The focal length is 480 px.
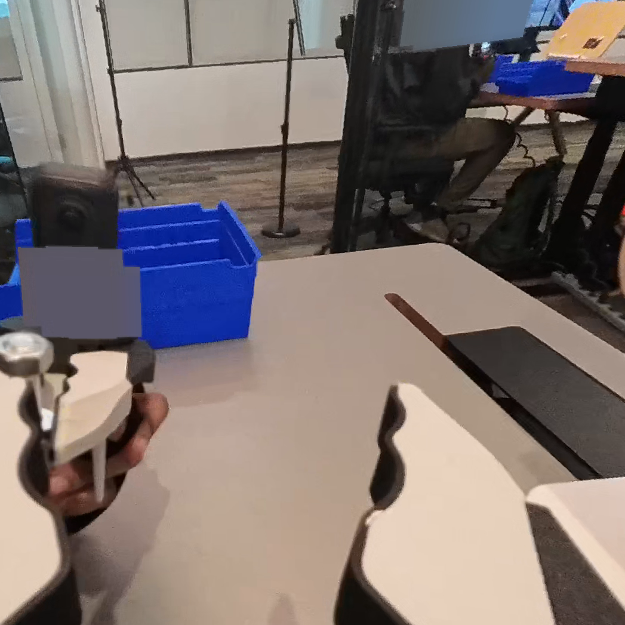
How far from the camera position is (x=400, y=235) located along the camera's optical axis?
2.845 m

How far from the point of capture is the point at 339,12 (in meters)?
5.205

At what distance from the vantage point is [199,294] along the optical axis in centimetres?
51.5

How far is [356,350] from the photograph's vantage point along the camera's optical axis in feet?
1.851

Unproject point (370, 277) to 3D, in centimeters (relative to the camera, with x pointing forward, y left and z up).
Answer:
(74.8, -6.8, 3.6)

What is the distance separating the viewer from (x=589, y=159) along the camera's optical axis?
8.335 feet

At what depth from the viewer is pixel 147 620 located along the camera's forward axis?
0.254 m

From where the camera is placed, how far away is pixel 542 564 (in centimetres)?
7.7

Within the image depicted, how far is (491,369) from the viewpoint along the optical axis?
548mm

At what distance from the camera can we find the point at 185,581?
0.282 meters
